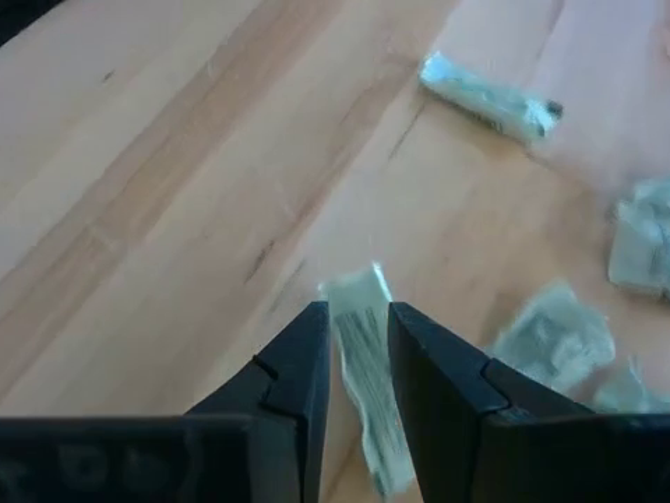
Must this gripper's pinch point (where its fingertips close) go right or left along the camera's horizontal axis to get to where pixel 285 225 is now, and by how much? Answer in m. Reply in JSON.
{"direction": "left", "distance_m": 0.025}

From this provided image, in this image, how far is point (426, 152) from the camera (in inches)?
6.98

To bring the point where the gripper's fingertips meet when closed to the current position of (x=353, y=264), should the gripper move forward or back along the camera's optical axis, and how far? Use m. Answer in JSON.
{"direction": "forward", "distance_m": 0.043}

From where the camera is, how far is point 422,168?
0.570 ft

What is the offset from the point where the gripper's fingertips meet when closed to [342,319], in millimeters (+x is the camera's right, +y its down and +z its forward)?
(-6, 2, 27)

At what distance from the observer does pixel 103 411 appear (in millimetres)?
124

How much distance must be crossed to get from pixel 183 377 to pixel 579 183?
6.38 inches

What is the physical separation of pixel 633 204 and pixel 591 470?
6.18 inches

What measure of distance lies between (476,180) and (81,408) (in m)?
0.15

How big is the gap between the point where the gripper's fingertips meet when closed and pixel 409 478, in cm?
4.7

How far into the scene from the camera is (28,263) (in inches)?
5.46

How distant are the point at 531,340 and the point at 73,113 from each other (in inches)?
6.96

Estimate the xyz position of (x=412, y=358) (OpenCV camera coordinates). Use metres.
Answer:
(0.014, 0.020, 0.086)

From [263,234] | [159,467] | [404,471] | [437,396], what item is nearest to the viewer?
[159,467]

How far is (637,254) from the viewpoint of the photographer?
6.23 inches

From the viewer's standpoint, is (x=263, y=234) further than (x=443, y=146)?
No

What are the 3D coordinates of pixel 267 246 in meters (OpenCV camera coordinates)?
(-0.023, -0.002, 0.151)

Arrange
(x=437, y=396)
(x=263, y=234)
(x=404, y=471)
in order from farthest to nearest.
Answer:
(x=263, y=234) → (x=404, y=471) → (x=437, y=396)

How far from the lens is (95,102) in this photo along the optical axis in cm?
16.8

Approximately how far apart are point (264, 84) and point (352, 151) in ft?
0.15

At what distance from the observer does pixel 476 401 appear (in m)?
0.06

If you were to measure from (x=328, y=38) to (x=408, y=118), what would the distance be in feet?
0.17

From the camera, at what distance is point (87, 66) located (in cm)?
17.4

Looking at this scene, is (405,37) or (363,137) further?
(405,37)

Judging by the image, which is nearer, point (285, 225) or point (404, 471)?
point (404, 471)

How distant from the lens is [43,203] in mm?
148

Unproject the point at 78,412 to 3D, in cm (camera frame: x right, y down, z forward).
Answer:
(-7.0, 4.4, 12.3)
